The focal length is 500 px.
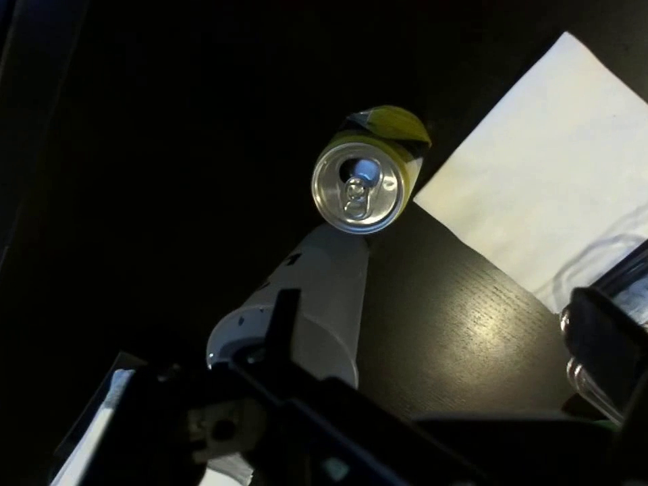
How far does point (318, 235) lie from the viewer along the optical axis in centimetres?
42.6

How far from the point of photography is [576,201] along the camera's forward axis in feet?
1.272

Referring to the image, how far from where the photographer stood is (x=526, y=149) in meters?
0.381

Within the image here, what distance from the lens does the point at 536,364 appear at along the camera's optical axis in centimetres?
46.1

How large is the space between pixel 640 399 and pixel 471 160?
32.6 centimetres

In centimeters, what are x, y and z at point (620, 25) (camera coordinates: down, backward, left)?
(-15.0, -33.4, -20.5)

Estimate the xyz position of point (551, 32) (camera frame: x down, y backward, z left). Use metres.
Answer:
(-0.149, -0.346, -0.161)

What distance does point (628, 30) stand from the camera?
1.095 feet

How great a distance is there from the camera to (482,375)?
48.0 centimetres

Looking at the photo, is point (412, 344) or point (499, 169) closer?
point (499, 169)

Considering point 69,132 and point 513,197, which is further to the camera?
point 69,132

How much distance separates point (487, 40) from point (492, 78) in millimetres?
27

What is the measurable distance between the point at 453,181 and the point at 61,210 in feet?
1.274

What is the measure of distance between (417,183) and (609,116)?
0.491 feet

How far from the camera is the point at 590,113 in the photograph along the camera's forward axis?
0.359 metres

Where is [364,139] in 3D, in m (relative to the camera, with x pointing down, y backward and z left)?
(-0.060, -0.285, -0.023)

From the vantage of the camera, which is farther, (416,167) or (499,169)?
(499,169)

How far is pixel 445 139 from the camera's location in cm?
39.3

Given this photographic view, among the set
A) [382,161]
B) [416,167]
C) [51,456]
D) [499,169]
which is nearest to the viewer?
[382,161]

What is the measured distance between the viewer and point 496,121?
378mm

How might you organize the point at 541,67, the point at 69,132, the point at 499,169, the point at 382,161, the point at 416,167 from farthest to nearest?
the point at 69,132, the point at 499,169, the point at 541,67, the point at 416,167, the point at 382,161

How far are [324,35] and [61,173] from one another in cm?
29.3

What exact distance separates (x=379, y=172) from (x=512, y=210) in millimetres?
169
